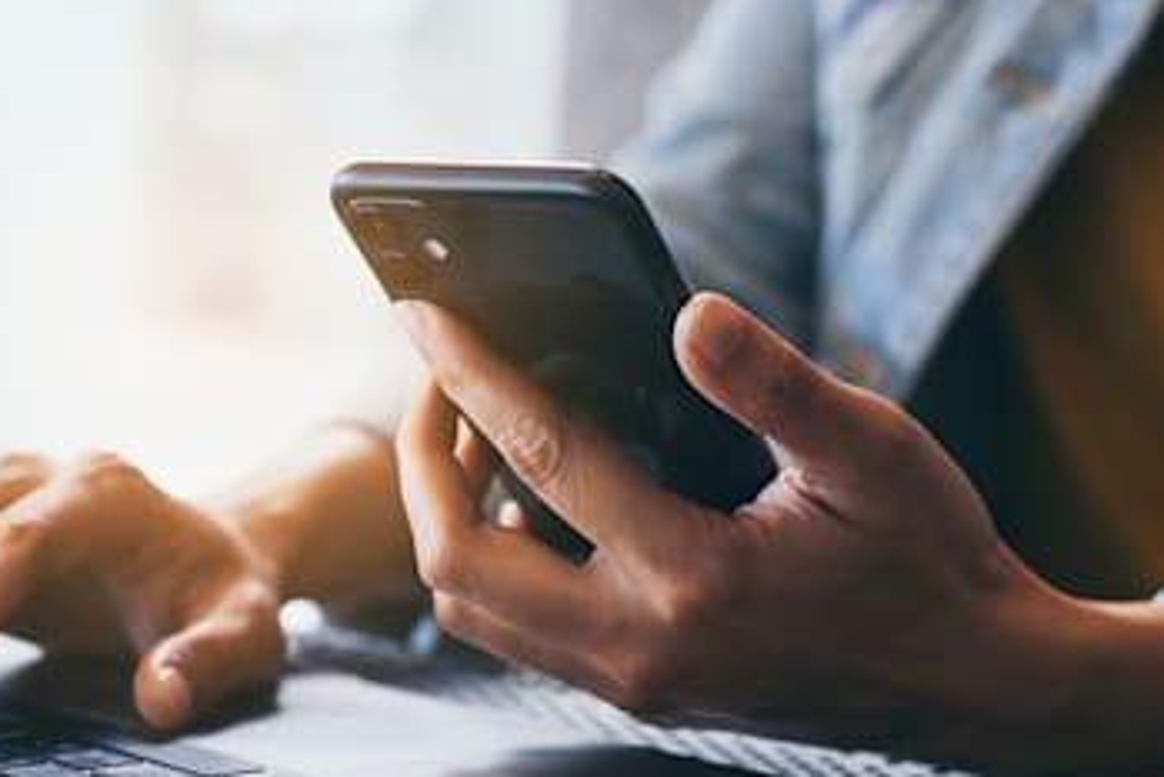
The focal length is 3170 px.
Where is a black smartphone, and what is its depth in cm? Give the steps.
Position in the image: (558, 308)
Edge pixels: (351, 165), (755, 491)
Span in pixels = sqrt((755 - 351)^2 + (491 - 165)^2) = 519 px
Actual span ≈ 11.6 cm
Depth = focal length * actual span / span in pixels = 3170 * 11.6 / 519 = 70.9 cm
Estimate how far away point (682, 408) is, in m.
0.715
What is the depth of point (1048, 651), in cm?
76.8
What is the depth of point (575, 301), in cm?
70.1
